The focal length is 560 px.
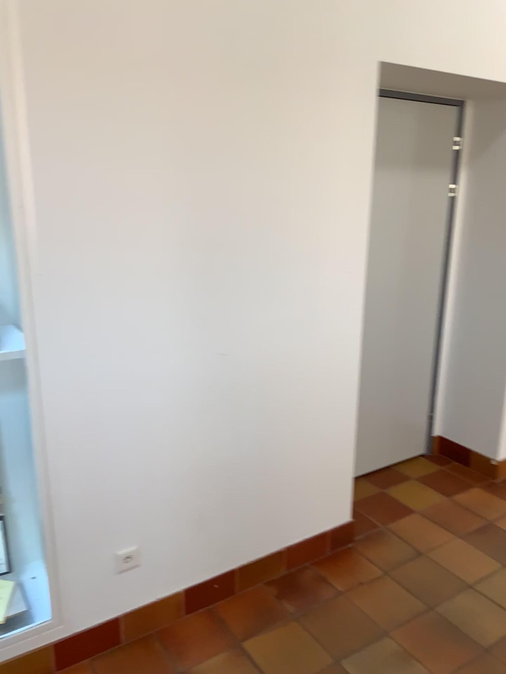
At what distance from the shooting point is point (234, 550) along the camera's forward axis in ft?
7.53

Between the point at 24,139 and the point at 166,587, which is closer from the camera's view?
the point at 24,139

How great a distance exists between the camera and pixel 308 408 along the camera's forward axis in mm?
2342

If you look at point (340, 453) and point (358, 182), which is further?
point (340, 453)

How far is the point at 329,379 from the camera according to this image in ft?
7.78

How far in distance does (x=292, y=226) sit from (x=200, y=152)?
1.51 ft

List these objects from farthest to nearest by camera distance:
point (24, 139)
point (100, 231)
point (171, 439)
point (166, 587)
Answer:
1. point (166, 587)
2. point (171, 439)
3. point (100, 231)
4. point (24, 139)

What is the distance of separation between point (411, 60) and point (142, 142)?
1.20 meters

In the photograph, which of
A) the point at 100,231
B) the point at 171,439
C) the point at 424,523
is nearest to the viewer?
the point at 100,231

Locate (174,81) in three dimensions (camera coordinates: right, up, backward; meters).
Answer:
(-0.24, 0.77, -1.73)

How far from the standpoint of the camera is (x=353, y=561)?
8.25 ft

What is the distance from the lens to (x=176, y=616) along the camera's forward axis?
2.16 metres

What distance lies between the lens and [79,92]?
1.59 metres

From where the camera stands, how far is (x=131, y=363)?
186cm

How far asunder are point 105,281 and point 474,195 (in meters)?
2.25

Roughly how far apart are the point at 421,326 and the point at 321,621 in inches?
69.1

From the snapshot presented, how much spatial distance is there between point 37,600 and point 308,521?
3.75ft

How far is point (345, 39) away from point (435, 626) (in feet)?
7.32

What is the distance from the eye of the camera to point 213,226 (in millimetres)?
1916

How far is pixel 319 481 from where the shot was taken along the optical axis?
2.47m

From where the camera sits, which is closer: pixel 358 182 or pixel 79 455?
pixel 79 455

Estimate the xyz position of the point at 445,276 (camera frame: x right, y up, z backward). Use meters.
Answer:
(1.14, 0.31, -3.31)

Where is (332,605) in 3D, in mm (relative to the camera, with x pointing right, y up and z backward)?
(322, -1110, -2246)
